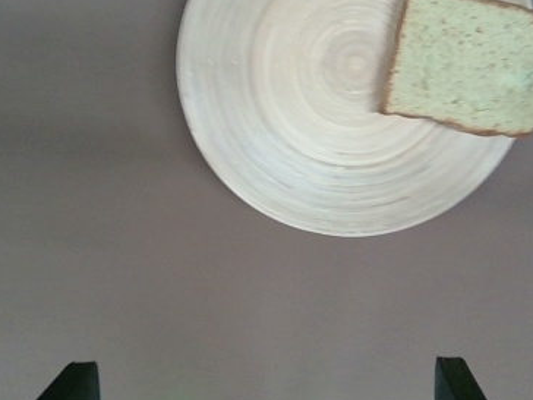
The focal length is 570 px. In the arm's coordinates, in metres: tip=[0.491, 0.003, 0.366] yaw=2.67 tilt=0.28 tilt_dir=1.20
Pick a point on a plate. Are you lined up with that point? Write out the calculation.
Plate: pixel (293, 3)
Spot straight below the gripper: (280, 79)
Gap right in the image ~ 0.013 m
Gap up in the image ~ 0.064 m
Image right, in the arm's axes = (cos(yaw), sin(yaw)) = (cos(2.67), sin(2.67)) = (-0.891, 0.454)
Image up, in the arm's axes = (-sin(yaw), cos(yaw)) = (-0.454, -0.891)
Move = gap right * image right + gap up * image up = 0.013 * (-0.891, 0.454) + 0.064 * (-0.454, -0.891) = (-0.041, -0.051) m
Goal = tip + move = (0.491, 0.003) + (-0.041, -0.051) = (0.450, -0.048) m
Distance to move = sqrt((-0.041)**2 + (-0.051)**2) = 0.065 m
Lined up (within 0.02 m)? 0.065 >= 0.02, so no
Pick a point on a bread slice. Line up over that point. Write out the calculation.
Bread slice: pixel (479, 68)
Spot straight below the gripper: (280, 79)
Gap right in the image ~ 0.164 m
Gap up in the image ~ 0.012 m
Image right, in the arm's axes = (cos(yaw), sin(yaw)) = (cos(2.67), sin(2.67)) = (-0.891, 0.454)
Image up, in the arm's axes = (-sin(yaw), cos(yaw)) = (-0.454, -0.891)
Move = gap right * image right + gap up * image up = 0.164 * (-0.891, 0.454) + 0.012 * (-0.454, -0.891) = (-0.152, 0.064) m
Goal = tip + move = (0.491, 0.003) + (-0.152, 0.064) = (0.339, 0.067) m
Distance to move = sqrt((-0.152)**2 + 0.064**2) = 0.165 m
Lined up already (within 0.02 m)? 0.165 >= 0.02, so no
